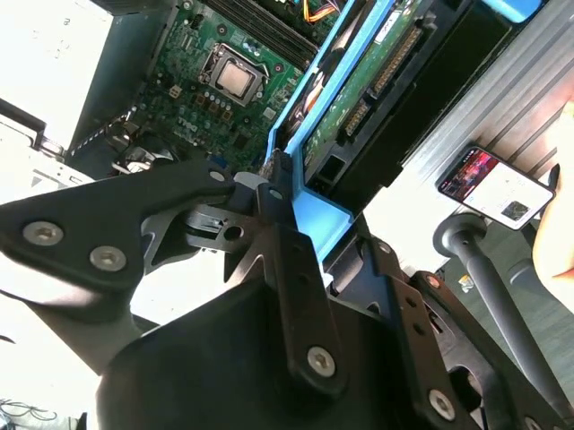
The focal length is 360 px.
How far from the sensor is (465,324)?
3.99 inches

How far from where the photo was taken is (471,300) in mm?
1837

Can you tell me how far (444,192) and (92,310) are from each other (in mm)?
507

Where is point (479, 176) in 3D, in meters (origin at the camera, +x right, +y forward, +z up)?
(0.267, 0.486, 0.050)

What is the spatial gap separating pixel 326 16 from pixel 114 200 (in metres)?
0.38

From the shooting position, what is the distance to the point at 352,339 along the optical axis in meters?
0.08

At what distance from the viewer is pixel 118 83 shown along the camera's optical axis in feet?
1.18

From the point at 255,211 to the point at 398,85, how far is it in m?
0.06

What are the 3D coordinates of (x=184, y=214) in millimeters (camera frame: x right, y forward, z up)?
(-29, 101, 0)

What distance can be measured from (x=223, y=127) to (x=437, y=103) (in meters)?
0.38

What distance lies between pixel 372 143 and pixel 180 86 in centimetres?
37.2

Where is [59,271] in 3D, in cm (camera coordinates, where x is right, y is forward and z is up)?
(-4.0, 6.2, -1.0)

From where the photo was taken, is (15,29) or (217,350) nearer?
(217,350)

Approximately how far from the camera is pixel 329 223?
0.425 feet

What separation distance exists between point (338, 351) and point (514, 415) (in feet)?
0.15

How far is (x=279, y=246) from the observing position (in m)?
0.09

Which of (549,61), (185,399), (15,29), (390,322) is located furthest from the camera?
(549,61)

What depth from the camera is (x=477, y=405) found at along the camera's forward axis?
8.8cm

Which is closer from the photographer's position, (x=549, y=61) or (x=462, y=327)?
(x=462, y=327)

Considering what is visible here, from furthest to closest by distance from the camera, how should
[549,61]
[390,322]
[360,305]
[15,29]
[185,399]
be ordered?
[549,61] > [15,29] > [360,305] > [390,322] > [185,399]

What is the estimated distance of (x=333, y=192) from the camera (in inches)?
5.06

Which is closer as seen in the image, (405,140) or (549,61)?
(405,140)

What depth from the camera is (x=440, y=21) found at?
0.10 meters
